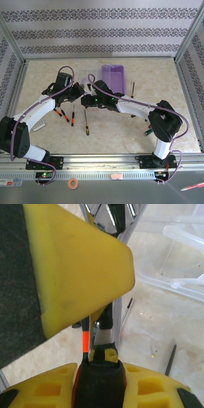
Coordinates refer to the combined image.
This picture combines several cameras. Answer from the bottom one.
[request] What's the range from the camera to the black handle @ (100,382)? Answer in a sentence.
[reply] The black handle @ (100,382) sits 62 millimeters from the camera.
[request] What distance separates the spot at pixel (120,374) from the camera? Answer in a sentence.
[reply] From the lens, the spot at pixel (120,374) is about 66 millimeters away.
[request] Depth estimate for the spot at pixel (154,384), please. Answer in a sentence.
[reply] The spot at pixel (154,384) lies at roughly 67 millimeters from the camera.
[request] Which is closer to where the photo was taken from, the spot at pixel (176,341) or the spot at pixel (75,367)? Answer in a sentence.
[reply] Between the spot at pixel (176,341) and the spot at pixel (75,367), the one closer to the camera is the spot at pixel (75,367).
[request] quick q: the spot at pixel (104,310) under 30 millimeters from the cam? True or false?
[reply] False
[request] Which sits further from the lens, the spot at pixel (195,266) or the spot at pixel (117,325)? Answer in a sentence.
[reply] Ranking the spot at pixel (117,325) and the spot at pixel (195,266) by depth, the farther comes out as the spot at pixel (195,266).
